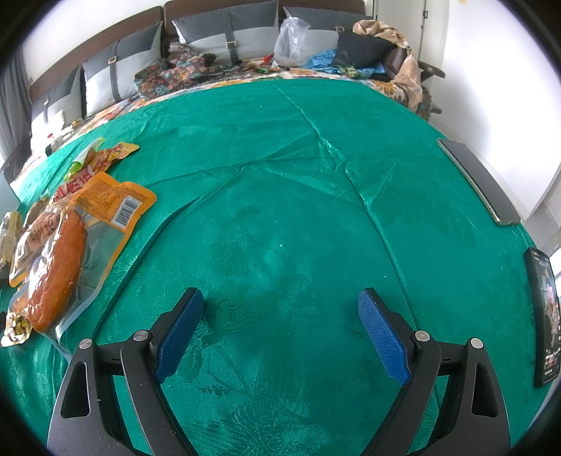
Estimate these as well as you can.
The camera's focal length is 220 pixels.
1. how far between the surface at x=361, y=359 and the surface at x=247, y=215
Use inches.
4.7in
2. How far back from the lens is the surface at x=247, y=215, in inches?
6.1in
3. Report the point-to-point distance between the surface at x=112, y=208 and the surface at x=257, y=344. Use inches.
6.5in
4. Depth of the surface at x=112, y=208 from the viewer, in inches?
5.9in
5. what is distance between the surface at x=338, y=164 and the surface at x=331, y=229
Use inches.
3.1in
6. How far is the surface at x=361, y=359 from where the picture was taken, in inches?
3.7in
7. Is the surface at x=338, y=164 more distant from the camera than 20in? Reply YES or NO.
NO
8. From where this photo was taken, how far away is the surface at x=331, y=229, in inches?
5.8in
